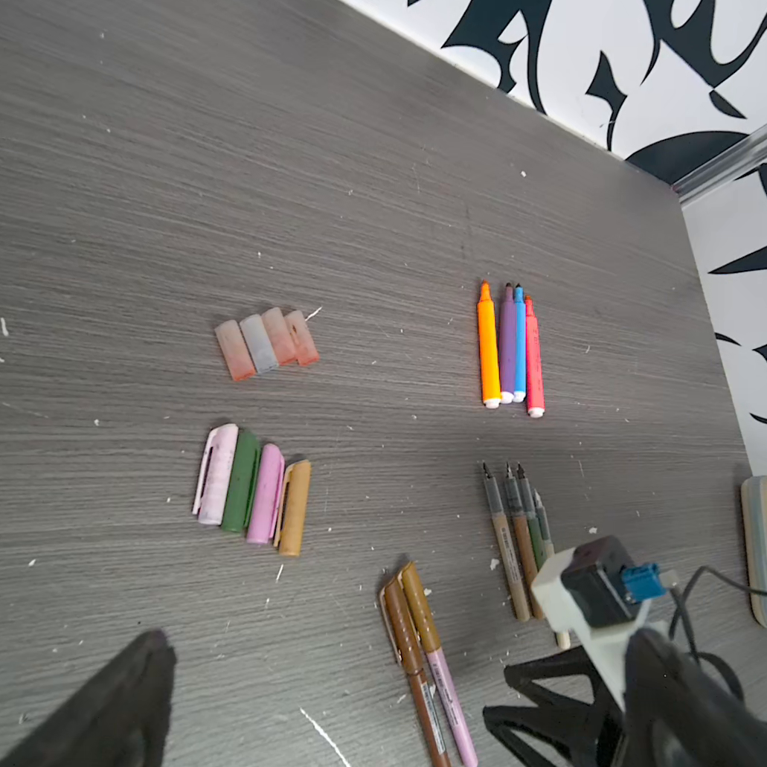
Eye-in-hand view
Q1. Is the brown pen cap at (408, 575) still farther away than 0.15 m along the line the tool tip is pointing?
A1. yes

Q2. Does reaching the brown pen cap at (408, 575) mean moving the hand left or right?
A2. right

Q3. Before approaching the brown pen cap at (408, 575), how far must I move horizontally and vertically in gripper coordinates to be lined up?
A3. 0.014 m to the right; 0.190 m down

